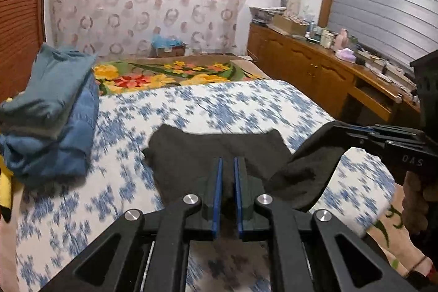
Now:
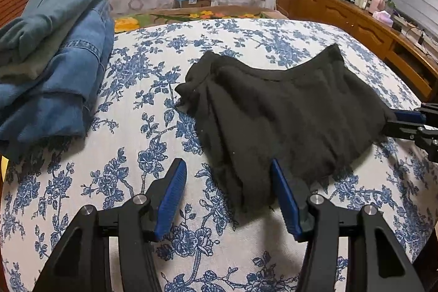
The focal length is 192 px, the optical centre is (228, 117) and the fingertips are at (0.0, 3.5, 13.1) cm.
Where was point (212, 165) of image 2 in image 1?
[161, 197]
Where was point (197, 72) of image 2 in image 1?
[155, 137]
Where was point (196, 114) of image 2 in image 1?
[153, 167]
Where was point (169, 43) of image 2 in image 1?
[139, 110]
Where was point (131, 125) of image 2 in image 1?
[114, 171]
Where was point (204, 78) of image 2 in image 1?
[158, 143]
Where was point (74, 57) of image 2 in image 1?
[78, 127]
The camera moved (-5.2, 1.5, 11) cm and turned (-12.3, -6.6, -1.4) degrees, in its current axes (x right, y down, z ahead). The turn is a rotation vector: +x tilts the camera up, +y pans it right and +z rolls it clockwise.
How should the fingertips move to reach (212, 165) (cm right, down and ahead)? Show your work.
In image 1: (161, 197)
Lens distortion: too large to triangulate
Depth ≈ 14.5 cm
Right of the camera ≈ -1.3 cm
Down from the camera ≈ 3.8 cm
From the fingertips = (right, down, depth) - fingertips = (-1.3, 3.8, 14.5) - (0.0, 3.5, 13.1) = (-1.3, 0.3, 1.4) cm
Between the fingers? maybe
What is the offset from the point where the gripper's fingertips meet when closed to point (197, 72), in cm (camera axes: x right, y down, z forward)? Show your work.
In image 1: (155, 137)
Lens distortion: too large to triangulate
Depth ≈ 18.7 cm
Right of the camera ≈ -3.2 cm
Down from the camera ≈ -4.5 cm
From the fingertips = (right, down, depth) - fingertips = (-3.2, -4.5, 18.7) - (0.0, 3.5, 13.1) = (-3.2, -8.0, 5.6) cm
Between the fingers? no
